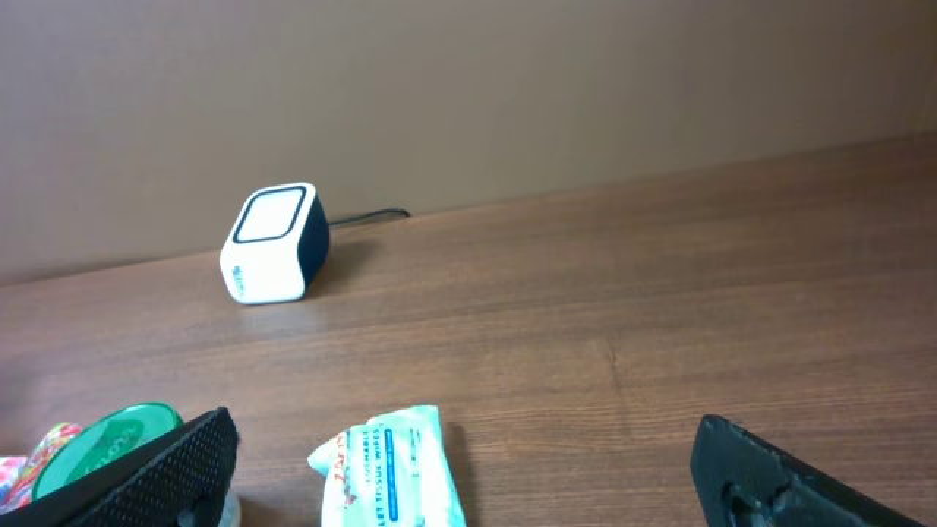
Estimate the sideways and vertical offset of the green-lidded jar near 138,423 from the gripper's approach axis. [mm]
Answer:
left 168, down 105
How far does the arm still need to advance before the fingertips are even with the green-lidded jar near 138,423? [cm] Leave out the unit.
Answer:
11.2
